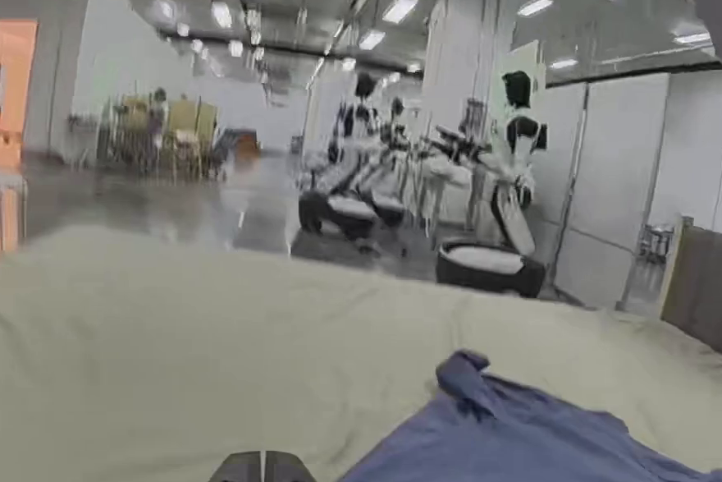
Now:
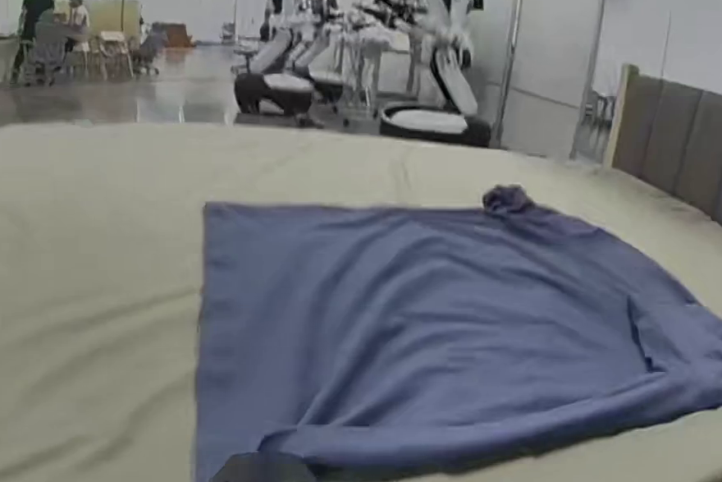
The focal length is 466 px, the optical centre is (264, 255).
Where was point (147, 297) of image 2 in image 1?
[209, 445]
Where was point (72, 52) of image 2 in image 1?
[146, 145]
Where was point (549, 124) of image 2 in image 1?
[602, 267]
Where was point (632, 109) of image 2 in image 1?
[684, 261]
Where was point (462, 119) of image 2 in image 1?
[518, 259]
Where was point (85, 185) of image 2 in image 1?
[155, 309]
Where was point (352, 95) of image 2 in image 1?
[412, 222]
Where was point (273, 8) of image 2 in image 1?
[343, 130]
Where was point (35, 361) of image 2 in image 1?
out of view
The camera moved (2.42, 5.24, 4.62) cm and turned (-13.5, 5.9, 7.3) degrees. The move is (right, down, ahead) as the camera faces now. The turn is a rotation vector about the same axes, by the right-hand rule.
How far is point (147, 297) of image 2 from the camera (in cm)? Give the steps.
Same point in image 1: (209, 445)
Lens distortion: too large to triangulate
Estimated depth ≈ 41.7 cm
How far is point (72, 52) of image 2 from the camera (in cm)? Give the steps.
Same point in image 1: (146, 145)
Lens distortion: too large to triangulate
Estimated depth ≈ 647.5 cm
